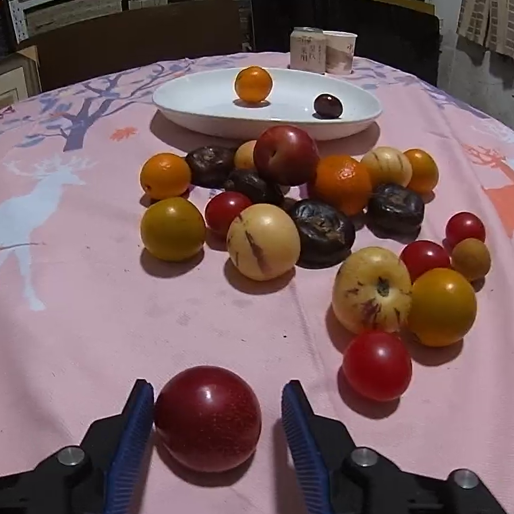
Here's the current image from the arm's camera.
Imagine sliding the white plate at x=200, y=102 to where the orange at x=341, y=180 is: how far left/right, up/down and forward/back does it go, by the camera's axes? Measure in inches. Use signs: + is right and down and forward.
(4, 7, -7)
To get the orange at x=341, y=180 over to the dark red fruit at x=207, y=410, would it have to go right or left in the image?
left
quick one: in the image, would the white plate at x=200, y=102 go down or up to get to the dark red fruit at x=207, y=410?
down
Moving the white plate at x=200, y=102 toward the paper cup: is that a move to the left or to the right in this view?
right
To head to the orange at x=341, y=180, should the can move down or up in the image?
down
